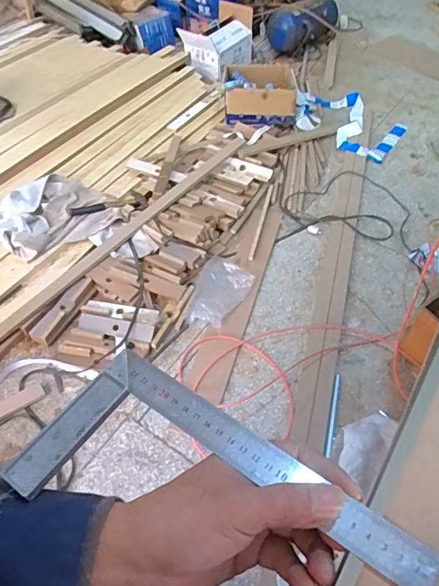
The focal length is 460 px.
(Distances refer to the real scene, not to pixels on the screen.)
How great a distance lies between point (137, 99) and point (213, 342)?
1.596 meters

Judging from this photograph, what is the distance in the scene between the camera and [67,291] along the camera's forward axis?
179.2 centimetres

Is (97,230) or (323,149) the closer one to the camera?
(97,230)

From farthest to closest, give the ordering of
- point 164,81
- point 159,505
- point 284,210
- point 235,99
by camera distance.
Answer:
point 164,81
point 235,99
point 284,210
point 159,505

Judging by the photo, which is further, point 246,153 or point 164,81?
point 164,81

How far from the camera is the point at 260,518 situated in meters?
0.265

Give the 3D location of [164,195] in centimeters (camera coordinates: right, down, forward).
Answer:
(-24.5, -43.9, 206.2)

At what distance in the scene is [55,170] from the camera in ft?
7.274

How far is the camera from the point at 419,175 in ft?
7.428

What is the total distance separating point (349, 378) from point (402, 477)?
1.339 meters

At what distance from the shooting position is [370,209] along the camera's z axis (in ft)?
7.028

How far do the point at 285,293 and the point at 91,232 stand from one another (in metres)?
0.884

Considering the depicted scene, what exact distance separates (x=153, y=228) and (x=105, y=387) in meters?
1.669

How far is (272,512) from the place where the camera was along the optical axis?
26.7 cm

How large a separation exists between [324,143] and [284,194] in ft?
1.609

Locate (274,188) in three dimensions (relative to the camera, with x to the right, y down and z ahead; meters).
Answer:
(0.259, -0.497, 2.180)

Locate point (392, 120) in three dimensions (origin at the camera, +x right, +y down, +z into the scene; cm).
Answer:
(98.1, -97.7, 259.7)

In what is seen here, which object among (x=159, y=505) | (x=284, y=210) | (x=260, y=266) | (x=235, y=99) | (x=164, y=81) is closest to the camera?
(x=159, y=505)

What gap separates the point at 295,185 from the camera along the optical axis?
7.252 ft

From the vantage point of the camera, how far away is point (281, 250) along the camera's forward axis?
196.6cm

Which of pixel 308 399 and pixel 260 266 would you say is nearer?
pixel 308 399

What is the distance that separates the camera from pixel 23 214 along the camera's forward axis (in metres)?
2.022

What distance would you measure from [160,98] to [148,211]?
927mm
